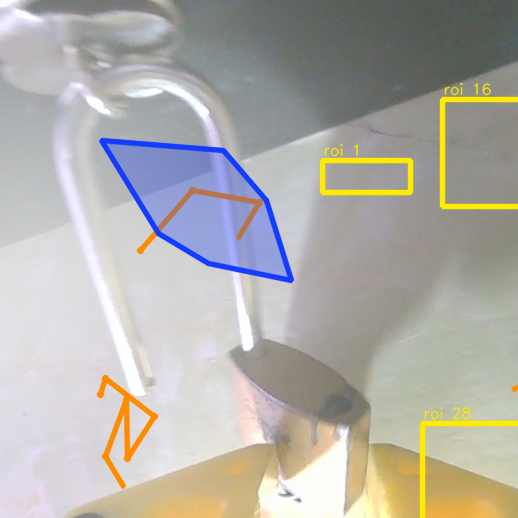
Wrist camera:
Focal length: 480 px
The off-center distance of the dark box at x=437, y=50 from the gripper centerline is 2 cm right.
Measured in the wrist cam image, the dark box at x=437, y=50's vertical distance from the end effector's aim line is 7 cm up.
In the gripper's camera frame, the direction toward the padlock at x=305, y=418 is up.
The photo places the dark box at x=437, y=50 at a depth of 8 cm.
